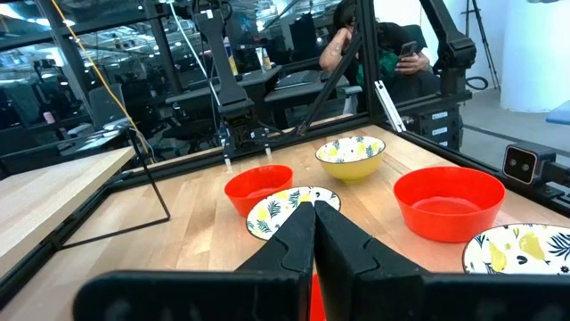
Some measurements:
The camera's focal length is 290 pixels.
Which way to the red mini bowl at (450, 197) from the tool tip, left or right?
right
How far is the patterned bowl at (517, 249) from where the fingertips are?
24.5 centimeters
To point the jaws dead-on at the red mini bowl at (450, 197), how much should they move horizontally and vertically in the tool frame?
21.3 centimeters to the right / 12.3 centimeters down
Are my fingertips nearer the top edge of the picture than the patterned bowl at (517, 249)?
yes
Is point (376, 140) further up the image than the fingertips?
yes
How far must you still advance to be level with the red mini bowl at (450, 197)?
25.9 centimeters
